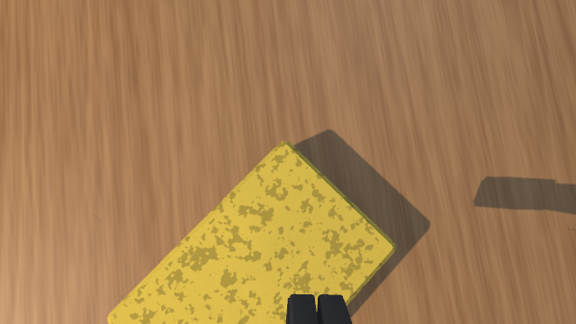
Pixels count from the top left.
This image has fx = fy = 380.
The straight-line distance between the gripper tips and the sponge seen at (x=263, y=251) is 6.6 cm.
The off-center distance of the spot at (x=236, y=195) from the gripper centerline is 2.8 cm left.
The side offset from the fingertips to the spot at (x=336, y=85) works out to 2.0 cm right.
